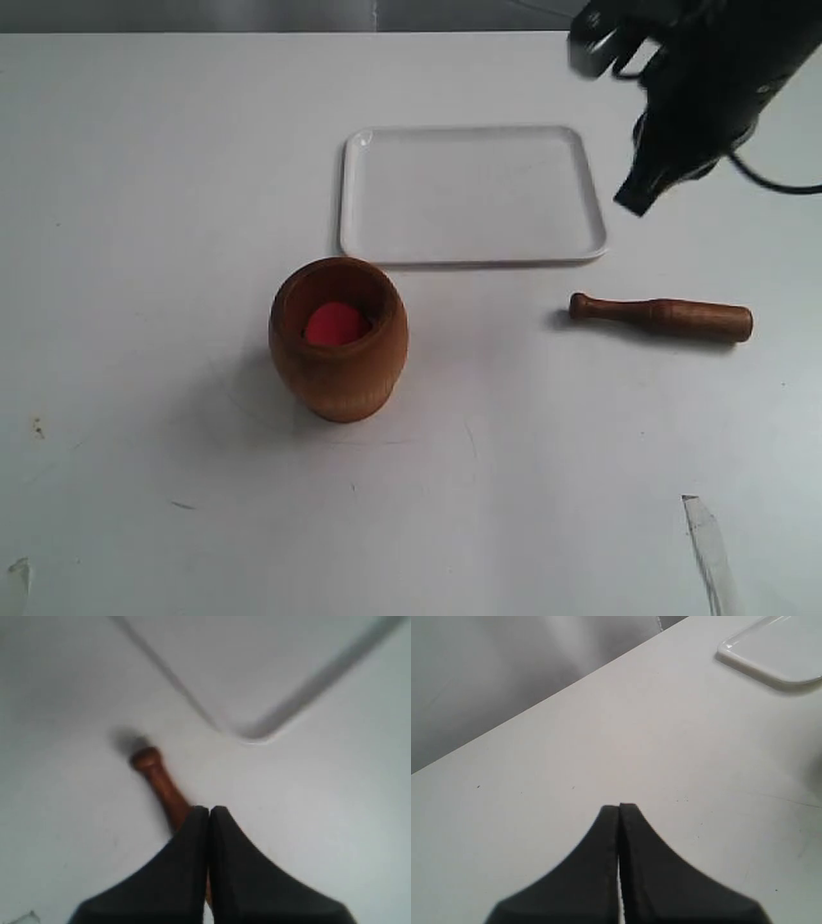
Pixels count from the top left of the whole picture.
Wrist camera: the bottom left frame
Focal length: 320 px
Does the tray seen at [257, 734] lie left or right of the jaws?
right
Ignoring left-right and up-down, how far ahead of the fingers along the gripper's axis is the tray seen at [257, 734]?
approx. 0.139 m
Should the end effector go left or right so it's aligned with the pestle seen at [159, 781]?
left
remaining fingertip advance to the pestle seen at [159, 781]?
approx. 0.118 m
